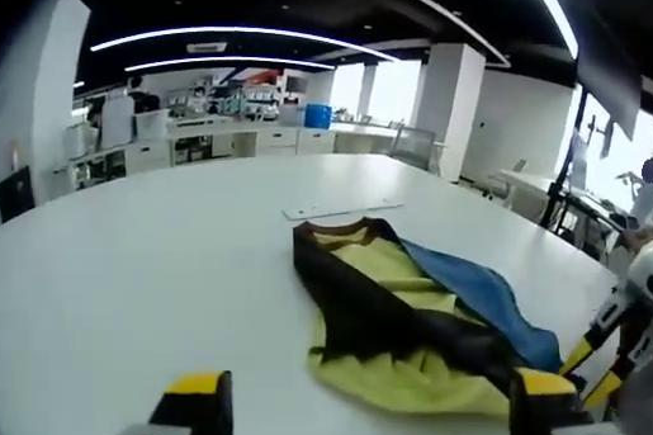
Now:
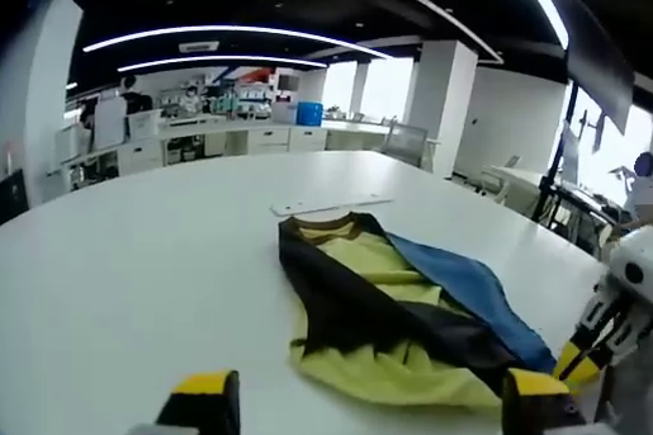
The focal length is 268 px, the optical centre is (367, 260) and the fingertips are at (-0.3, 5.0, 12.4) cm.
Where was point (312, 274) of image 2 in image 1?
[329, 281]
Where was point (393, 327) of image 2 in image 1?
[410, 335]
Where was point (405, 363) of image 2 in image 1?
[423, 371]
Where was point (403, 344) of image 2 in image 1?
[421, 352]
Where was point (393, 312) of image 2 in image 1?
[410, 320]
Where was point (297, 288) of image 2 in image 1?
[314, 295]
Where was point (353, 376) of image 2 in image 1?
[372, 384]
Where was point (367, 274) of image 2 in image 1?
[383, 281]
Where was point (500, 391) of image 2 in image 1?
[508, 391]
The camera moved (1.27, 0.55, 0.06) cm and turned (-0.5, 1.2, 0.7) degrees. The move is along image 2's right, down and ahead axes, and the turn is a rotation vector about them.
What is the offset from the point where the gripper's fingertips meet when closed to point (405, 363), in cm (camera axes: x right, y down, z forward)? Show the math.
In image 1: (423, 371)
Lens distortion: too large to triangulate
Depth ≈ 23.2 cm
Right of the camera ≈ 3.4 cm
Down from the camera ≈ 9.4 cm
Offset = (right, down, depth) - fingertips = (3.4, 9.4, 23.2) - (-0.3, 5.0, 12.4) = (3.7, 4.4, 10.8) cm
Would the fingertips close on that exact spot? no
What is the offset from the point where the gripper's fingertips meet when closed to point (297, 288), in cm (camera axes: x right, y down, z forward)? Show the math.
In image 1: (314, 295)
Lens distortion: small
With the camera's turn undone = (314, 295) rotated by (0.5, -1.2, -0.7) degrees = (309, 293)
Parallax in x = 309 - 297 = 12 px
Pixels from centre = 309 - 367 = -58 px
Depth = (focal length * move right - pixels from centre * move ahead) / parallax = (268 * 1.27 - (-58) * 0.06) / 12 = (340.36 - (-3.48)) / 12 = 343.84 / 12 = 28.7 cm
Right of the camera ≈ -7.7 cm
Down from the camera ≈ 3.0 cm
Offset = (right, down, depth) - fingertips = (-7.7, 3.0, 28.7) - (-0.3, 5.0, 12.4) = (-7.4, -2.0, 16.3) cm
Would the fingertips close on that exact spot? no
